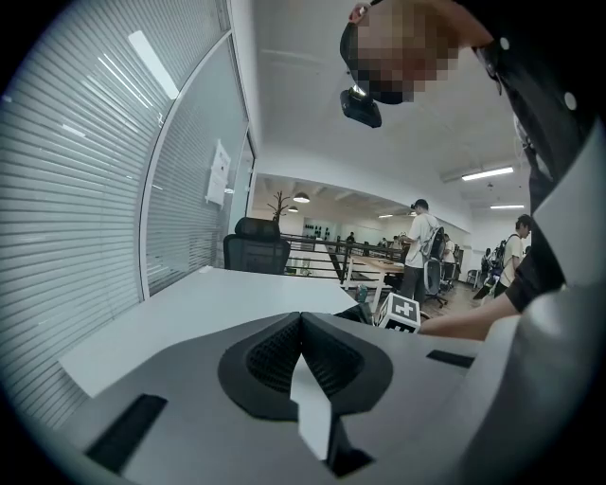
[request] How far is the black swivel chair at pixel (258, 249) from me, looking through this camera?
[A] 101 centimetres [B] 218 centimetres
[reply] [A]
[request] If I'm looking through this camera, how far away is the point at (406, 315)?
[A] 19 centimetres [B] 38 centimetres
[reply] [A]
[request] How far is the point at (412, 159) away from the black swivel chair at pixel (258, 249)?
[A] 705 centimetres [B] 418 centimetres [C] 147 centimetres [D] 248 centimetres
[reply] [B]
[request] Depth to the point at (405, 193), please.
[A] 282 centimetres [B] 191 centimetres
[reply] [A]
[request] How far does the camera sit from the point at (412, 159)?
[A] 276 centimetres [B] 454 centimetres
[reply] [A]
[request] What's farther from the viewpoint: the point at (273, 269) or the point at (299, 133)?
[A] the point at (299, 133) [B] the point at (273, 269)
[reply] [A]
